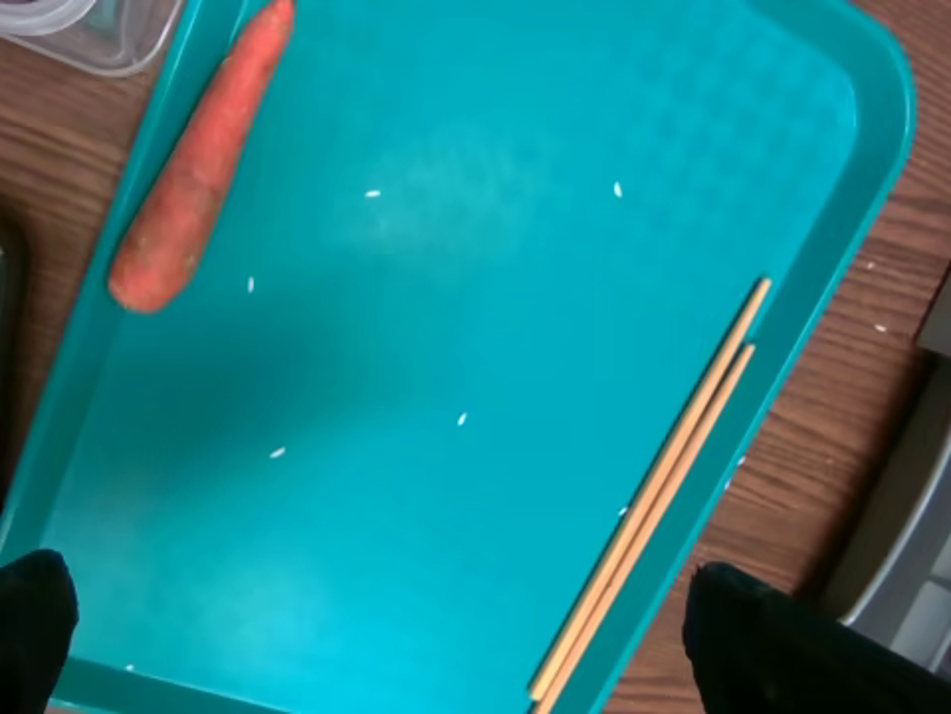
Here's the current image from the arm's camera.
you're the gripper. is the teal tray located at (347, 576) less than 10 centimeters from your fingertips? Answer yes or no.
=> no
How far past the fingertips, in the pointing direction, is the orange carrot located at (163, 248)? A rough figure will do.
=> Still 16 centimeters.
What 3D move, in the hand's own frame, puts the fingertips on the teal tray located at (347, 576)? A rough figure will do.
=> Measured from the fingertips in the gripper's frame, the teal tray located at (347, 576) lies 2 centimeters left, 16 centimeters down and 16 centimeters forward.
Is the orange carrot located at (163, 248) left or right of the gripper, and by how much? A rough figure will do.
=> For the orange carrot located at (163, 248): 8 centimeters left.
